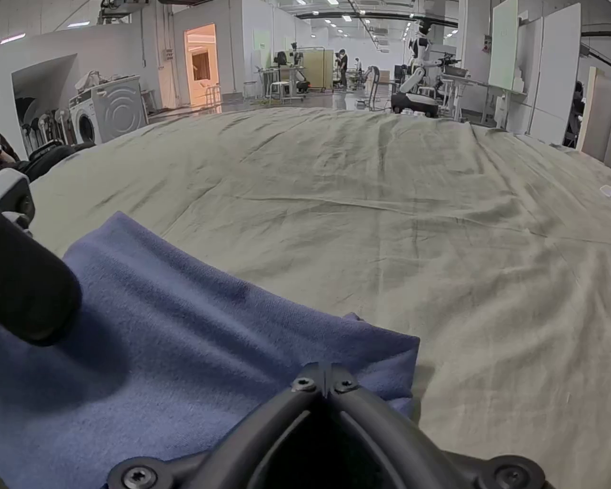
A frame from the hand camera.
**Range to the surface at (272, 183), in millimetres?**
About 329 mm from the camera.

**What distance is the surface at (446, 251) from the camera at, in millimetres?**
208 mm from the camera.

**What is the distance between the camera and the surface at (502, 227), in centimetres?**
It's roughly 23.7 cm from the lens.

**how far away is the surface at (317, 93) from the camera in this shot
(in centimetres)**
586.1 cm.

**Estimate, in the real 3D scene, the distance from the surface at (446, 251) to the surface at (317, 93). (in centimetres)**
Close to 672.2 cm.

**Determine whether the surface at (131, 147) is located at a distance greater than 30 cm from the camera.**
yes

